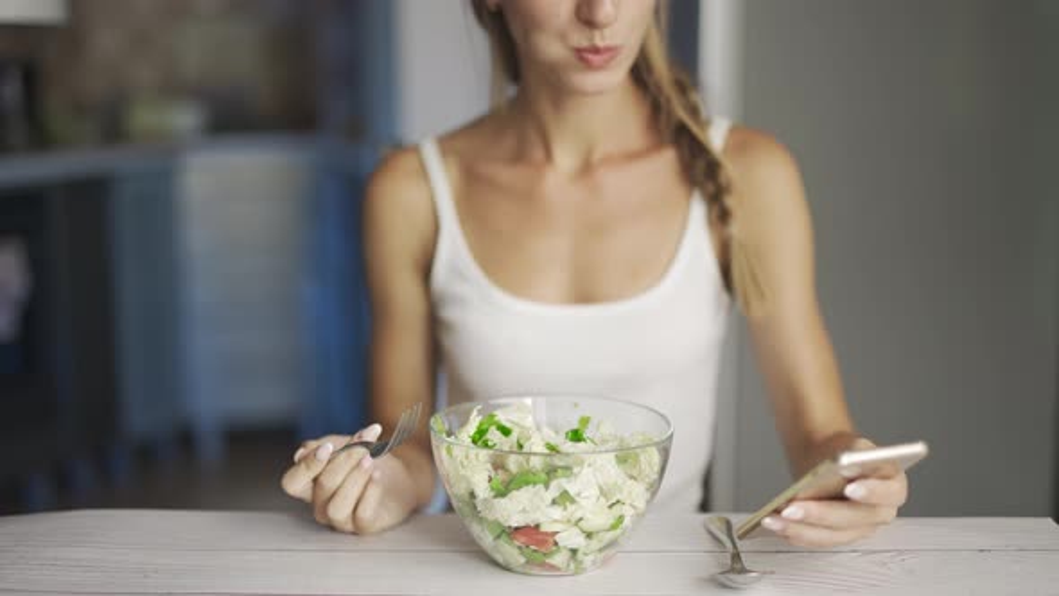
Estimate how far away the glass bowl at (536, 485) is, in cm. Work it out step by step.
Edge pixels: (431, 448), (671, 448)
True size ≈ 19.1 cm
Size in the image = 671 - 431 = 240 px
Focal length ≈ 1270 px
Distance from the camera = focal length × true size / size in the image = 1270 × 19.1 / 240 = 101.1 cm
